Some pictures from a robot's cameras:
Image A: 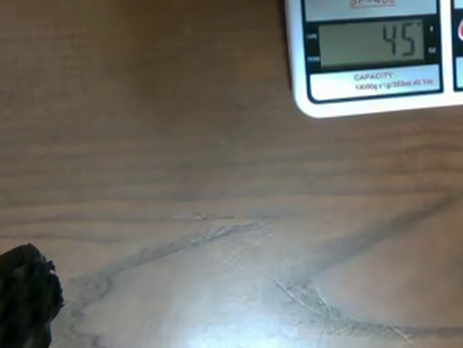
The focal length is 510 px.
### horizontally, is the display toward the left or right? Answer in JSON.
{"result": "right"}

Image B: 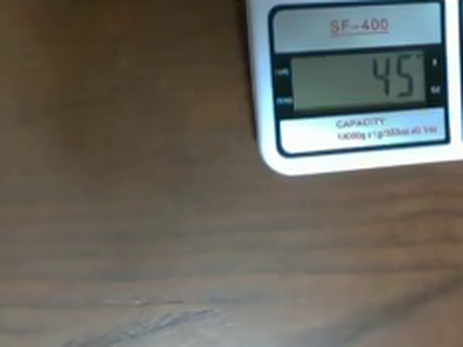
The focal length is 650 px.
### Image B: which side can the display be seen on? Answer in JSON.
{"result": "right"}

